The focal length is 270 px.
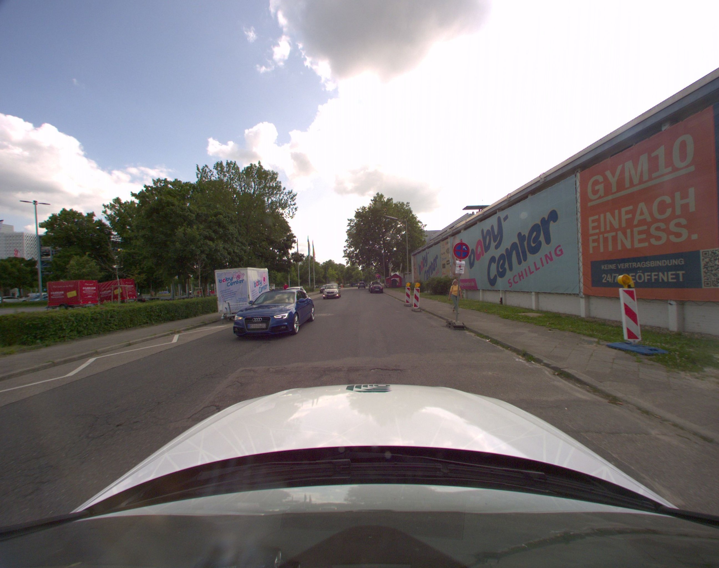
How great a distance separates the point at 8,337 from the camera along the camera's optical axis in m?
8.84

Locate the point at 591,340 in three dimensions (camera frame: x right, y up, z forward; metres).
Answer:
(5.27, -1.33, 6.25)

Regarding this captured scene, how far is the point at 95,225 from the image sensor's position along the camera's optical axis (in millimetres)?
55552

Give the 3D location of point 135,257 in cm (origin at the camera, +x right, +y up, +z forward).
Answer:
(-4869, 526, 5714)

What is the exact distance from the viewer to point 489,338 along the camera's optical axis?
7220 millimetres

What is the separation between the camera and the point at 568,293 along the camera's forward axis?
1442cm

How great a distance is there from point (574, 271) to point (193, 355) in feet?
54.6

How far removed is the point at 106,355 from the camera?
6988 mm

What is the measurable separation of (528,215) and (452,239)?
1434cm

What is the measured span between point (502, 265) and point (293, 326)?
1773cm

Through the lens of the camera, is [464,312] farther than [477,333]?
Yes

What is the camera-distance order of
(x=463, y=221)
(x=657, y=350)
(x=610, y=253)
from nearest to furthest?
(x=657, y=350) < (x=610, y=253) < (x=463, y=221)

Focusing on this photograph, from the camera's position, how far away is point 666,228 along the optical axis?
9557 mm

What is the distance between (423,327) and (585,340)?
4.15 m

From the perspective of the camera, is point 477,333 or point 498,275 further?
point 498,275

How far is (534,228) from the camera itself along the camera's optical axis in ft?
54.8

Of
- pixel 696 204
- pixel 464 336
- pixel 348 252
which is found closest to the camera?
pixel 464 336

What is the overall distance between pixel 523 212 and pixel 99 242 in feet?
252

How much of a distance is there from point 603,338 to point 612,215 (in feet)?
27.2

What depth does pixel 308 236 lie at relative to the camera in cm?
5877

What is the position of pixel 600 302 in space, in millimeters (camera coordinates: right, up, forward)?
(11071, -936, 12648)

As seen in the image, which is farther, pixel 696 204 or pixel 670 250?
pixel 670 250

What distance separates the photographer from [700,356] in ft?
16.0
